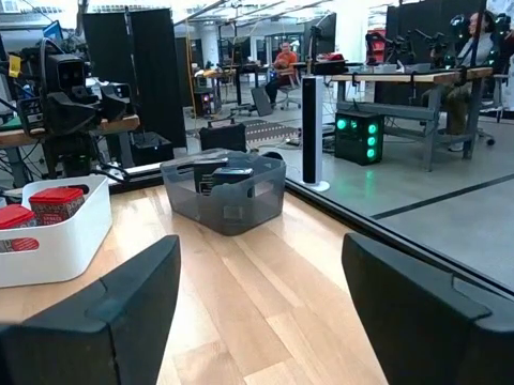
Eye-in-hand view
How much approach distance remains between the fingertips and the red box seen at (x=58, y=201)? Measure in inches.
13.6 in
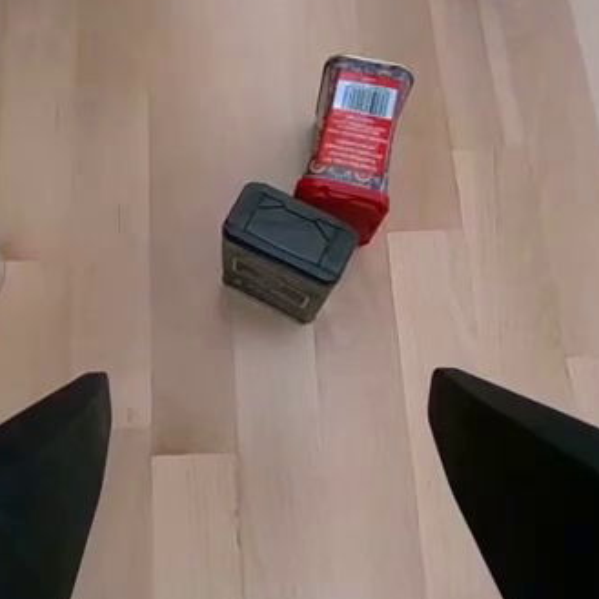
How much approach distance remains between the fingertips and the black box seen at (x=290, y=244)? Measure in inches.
6.4 in
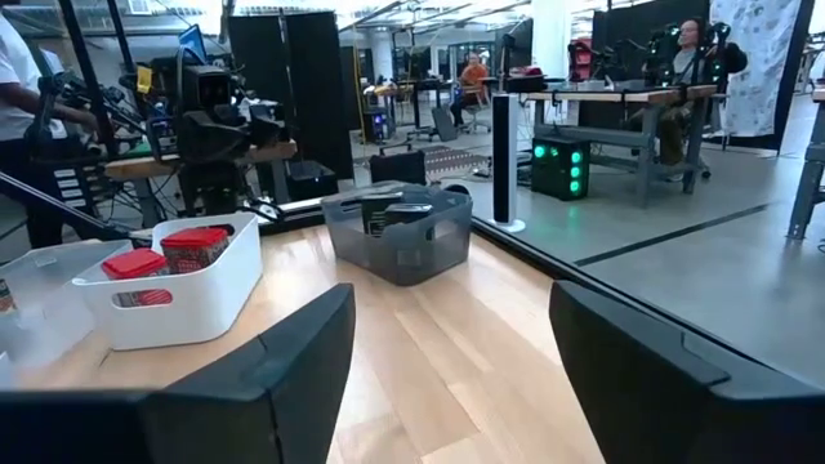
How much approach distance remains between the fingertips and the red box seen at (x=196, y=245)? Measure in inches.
13.5 in
